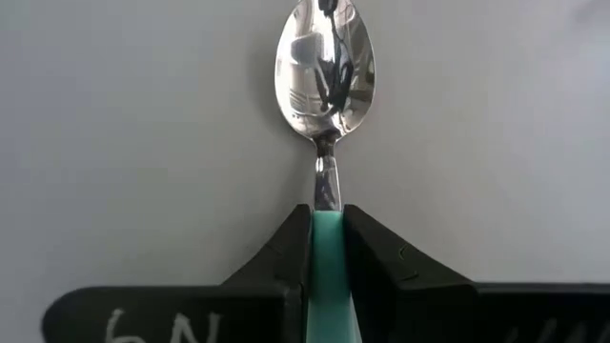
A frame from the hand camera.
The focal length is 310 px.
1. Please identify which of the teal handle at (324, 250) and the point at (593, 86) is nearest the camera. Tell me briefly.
The nearer one is the teal handle at (324, 250).
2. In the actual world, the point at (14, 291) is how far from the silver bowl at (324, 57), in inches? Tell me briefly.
Approximately 4.9 inches.
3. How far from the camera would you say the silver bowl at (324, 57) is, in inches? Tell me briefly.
Maybe 4.3 inches.
